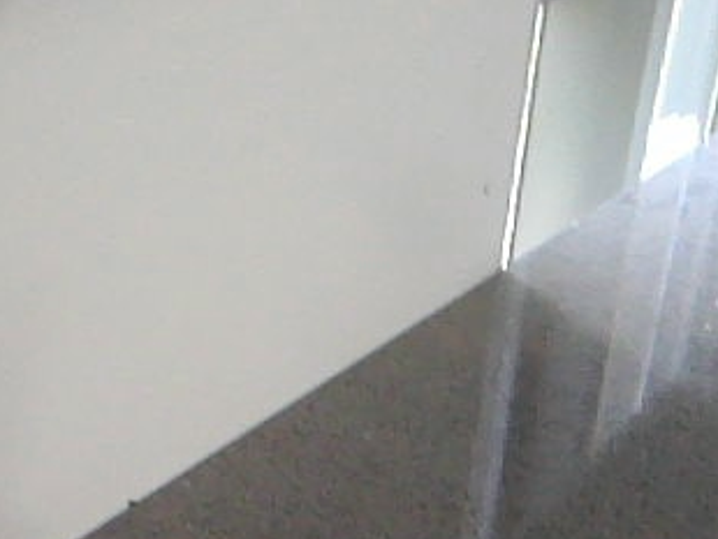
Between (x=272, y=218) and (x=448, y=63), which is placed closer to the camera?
(x=272, y=218)

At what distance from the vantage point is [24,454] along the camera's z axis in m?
0.437

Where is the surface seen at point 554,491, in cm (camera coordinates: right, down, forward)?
(9.2, 10.6, 55.4)

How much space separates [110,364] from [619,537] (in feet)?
0.793

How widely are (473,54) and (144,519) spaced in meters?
0.319

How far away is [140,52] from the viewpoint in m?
0.428

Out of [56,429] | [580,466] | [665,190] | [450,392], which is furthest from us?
[665,190]

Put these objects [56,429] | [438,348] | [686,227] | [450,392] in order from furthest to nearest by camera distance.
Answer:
[686,227]
[438,348]
[450,392]
[56,429]

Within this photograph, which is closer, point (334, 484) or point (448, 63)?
point (334, 484)

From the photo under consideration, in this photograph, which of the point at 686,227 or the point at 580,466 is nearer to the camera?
the point at 580,466

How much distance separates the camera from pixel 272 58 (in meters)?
0.499

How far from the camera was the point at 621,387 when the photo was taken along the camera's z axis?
2.139 ft

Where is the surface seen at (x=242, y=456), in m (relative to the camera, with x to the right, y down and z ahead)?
(-0.057, 0.092, 0.551)

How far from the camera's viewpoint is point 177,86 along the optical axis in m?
0.452

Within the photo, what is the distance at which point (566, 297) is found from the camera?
0.748m

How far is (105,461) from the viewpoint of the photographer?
483 mm

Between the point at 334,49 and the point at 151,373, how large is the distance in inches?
6.80

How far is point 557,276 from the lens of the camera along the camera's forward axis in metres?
0.776

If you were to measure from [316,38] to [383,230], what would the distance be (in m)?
0.139

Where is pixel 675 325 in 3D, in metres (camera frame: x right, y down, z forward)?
(0.189, 0.035, 0.725)

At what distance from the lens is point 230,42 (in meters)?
0.472

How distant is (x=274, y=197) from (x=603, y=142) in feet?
3.901

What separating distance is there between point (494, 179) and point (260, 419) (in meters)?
0.238
